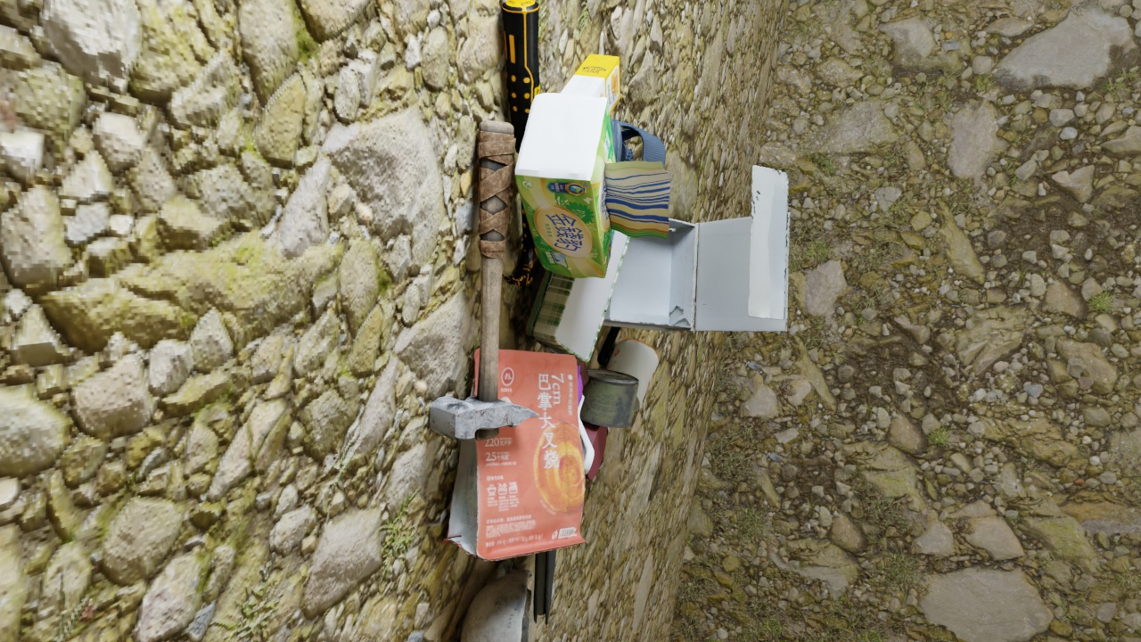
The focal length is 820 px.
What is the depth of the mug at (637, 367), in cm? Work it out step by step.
Edges: (658, 357), (638, 408)
Physical size ~ 9.5 cm
Apparent size = sqrt((658 - 638)**2 + (408 - 357)**2) = 55 px
Distance = focal length * physical size / apparent size = 820 * 9.5 / 55 = 141.6 cm
